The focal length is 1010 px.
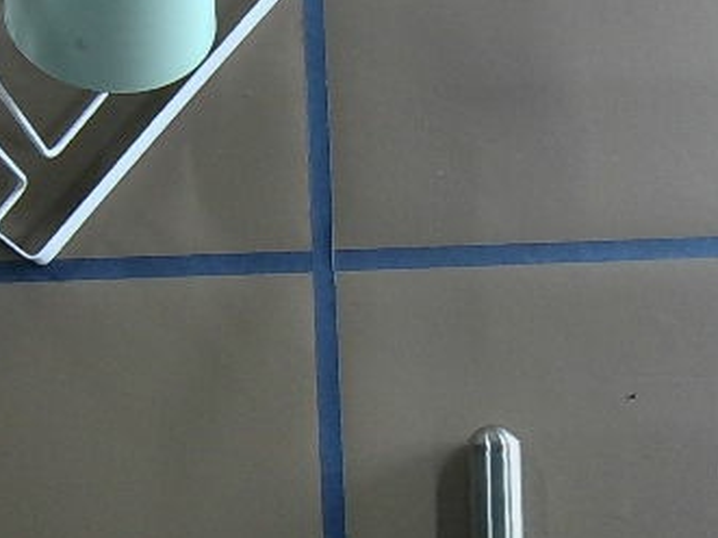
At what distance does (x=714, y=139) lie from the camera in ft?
1.54

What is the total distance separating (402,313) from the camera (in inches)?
17.64

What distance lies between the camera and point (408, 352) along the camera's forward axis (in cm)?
44.5

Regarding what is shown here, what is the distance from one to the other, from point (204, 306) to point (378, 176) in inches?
3.83

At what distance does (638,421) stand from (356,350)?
130mm

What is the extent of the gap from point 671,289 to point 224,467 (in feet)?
0.70

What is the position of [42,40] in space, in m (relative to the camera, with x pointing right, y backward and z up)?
(-0.108, -0.356, 0.078)

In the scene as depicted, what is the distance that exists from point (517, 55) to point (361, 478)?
207 millimetres

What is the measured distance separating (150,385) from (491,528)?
0.520 ft

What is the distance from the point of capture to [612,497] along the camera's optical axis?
0.43 metres

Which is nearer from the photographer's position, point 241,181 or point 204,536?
point 204,536

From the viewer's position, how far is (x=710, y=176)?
46.6cm

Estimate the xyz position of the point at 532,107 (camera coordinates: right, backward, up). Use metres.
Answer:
(0.080, -0.469, 0.075)

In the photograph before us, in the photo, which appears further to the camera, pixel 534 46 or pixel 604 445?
pixel 534 46

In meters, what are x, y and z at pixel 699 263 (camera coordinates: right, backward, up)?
(0.156, -0.457, 0.003)

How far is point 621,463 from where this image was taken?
43.8cm

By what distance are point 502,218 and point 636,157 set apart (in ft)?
0.23

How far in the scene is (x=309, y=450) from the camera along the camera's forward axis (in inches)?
17.12

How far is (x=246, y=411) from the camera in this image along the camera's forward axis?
1.435 feet

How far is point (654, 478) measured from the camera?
1.436 feet
